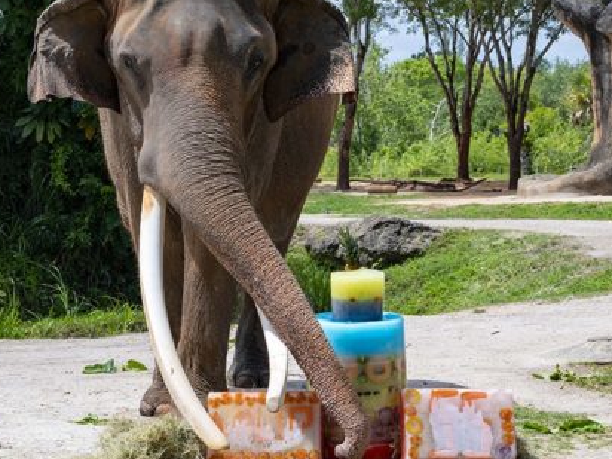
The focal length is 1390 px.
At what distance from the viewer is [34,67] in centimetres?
581

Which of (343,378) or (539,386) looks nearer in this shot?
(343,378)

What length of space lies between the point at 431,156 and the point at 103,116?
1605 inches

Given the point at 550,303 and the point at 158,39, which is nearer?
the point at 158,39

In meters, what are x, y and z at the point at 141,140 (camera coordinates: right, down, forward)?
(-0.62, -0.34, 5.26)

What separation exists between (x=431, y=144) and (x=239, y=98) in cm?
4385

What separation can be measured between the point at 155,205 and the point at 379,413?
3.60 feet

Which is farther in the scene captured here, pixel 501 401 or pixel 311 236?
pixel 311 236

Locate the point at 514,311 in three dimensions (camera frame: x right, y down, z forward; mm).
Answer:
(1709, 670, 11337)

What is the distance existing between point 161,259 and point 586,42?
20.9 meters

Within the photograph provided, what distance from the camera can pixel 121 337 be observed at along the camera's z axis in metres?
9.74

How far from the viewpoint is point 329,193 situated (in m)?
31.1

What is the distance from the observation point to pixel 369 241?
15.5 m

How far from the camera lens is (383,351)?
5042 mm

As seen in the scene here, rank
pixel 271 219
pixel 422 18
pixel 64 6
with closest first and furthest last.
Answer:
pixel 64 6, pixel 271 219, pixel 422 18

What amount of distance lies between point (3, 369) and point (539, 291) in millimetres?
6138

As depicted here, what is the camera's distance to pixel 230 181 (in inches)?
188

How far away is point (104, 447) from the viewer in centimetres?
510

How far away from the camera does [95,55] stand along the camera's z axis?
5.65m

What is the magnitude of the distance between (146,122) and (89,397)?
2043 millimetres

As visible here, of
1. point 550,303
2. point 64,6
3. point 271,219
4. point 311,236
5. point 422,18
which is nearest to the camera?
point 64,6

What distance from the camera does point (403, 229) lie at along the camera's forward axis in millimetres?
15677

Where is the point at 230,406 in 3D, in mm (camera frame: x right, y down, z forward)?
(-265, 626, 4943)
